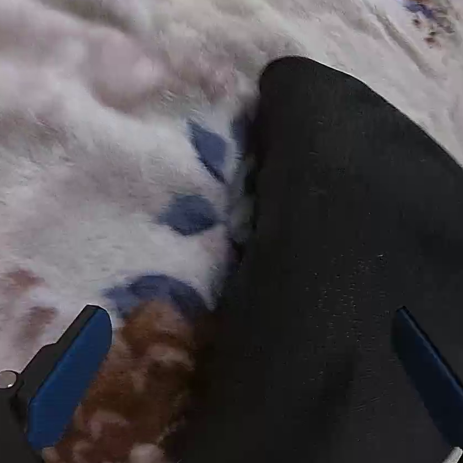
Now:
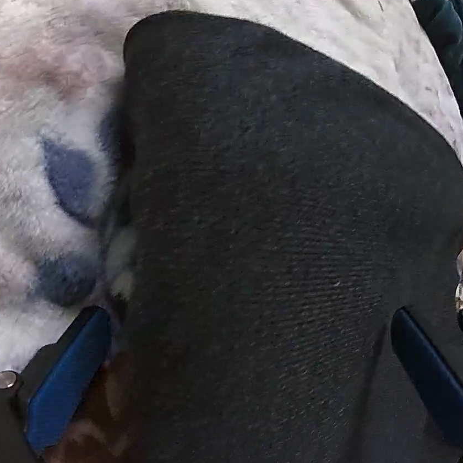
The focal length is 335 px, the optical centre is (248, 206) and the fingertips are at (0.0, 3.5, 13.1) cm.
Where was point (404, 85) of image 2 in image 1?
[456, 133]
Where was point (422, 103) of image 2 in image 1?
out of view
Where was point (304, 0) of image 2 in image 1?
[381, 52]
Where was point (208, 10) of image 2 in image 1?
[313, 55]
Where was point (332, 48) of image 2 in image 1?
[398, 95]
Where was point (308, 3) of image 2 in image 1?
[384, 55]
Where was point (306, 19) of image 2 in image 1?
[381, 69]
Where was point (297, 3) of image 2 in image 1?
[375, 54]
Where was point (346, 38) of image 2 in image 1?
[410, 87]
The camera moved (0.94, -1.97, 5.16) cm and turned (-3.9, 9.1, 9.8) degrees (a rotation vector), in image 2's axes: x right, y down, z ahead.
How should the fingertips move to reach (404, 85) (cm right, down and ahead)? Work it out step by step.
Same point in image 1: (456, 133)
Lens distortion: too large to triangulate
Depth by eye ≈ 25.3 cm
Right of the camera ≈ 13.5 cm
Down from the camera ≈ -10.5 cm
From the fingertips = (right, down, depth) − fingertips = (13.5, -10.5, 25.3) − (0.0, 3.5, 13.1) = (13.5, -14.0, 12.2) cm
If I closed now, would that point be between the fingertips? no
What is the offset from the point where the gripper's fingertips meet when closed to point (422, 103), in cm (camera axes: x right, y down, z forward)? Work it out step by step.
Same point in image 1: out of view, so can't triangulate
Depth by eye ≈ 28.0 cm
Right of the camera ≈ 16.7 cm
Down from the camera ≈ -9.9 cm
From the fingertips = (right, down, depth) − fingertips = (16.7, -9.9, 28.0) − (0.0, 3.5, 13.1) = (16.7, -13.4, 14.9) cm
If I closed now, would that point be between the fingertips? no
